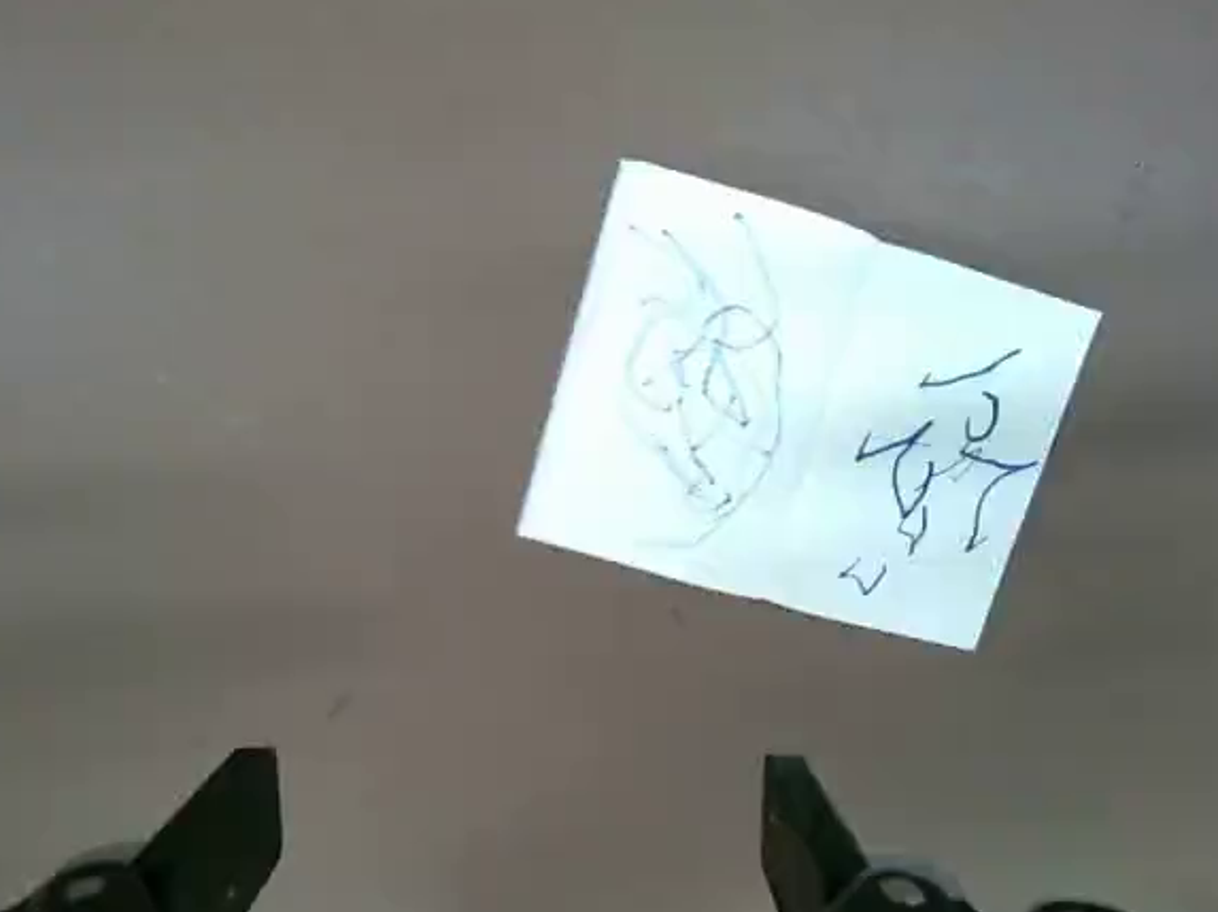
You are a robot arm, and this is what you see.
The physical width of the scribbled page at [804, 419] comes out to 27.8 cm.
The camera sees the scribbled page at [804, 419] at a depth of 45.1 cm.
